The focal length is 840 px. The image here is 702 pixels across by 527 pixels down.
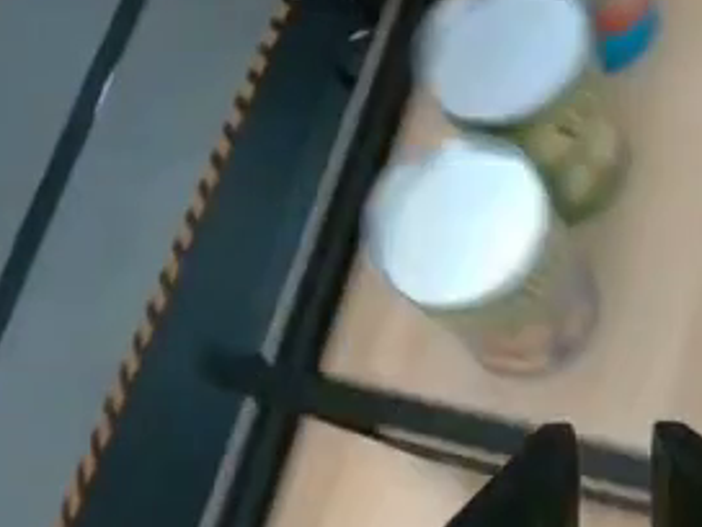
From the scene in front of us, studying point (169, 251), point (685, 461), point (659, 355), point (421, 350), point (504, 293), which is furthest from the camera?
point (169, 251)

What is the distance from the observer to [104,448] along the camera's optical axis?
152.7cm

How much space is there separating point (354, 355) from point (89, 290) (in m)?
1.400

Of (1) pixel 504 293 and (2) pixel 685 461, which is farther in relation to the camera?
(1) pixel 504 293

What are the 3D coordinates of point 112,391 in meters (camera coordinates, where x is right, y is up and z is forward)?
(-0.416, -0.234, 1.620)

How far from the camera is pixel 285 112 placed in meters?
1.672

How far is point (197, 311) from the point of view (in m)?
1.557

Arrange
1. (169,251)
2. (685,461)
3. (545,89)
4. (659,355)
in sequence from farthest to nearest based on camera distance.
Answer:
(169,251), (659,355), (545,89), (685,461)

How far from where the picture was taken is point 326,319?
46.5cm

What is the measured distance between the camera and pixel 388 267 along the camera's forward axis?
0.299 metres

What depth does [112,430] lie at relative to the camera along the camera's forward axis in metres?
1.534

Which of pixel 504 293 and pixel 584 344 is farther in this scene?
pixel 584 344

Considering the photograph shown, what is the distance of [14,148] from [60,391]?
61.0 centimetres

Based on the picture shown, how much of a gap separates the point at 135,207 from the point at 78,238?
0.443 feet

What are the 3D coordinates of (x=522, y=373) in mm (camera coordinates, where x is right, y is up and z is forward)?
(75, -48, 356)

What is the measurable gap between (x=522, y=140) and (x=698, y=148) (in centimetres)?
10.3

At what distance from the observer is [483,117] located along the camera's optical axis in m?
0.309

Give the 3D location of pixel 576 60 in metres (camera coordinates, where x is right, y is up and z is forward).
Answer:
(0.083, 0.075, 0.302)

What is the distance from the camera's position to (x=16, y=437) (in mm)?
1685

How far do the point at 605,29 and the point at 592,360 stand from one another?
0.149 metres

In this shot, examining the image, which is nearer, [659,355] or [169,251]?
[659,355]

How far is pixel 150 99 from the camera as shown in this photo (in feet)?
6.192

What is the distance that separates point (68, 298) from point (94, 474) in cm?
39.9
